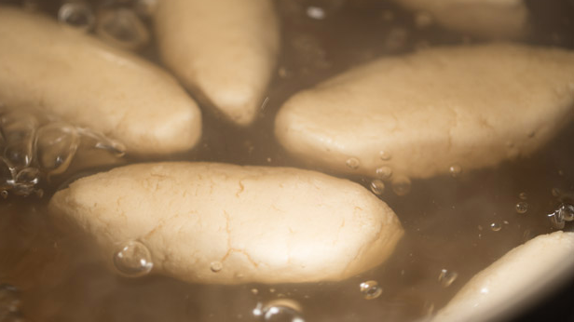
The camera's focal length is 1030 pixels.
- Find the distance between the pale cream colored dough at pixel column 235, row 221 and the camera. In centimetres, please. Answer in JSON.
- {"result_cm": 31.4}
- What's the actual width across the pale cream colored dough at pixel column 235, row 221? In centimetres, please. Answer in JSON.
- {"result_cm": 3.5}
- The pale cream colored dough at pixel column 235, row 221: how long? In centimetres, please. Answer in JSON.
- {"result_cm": 10.8}
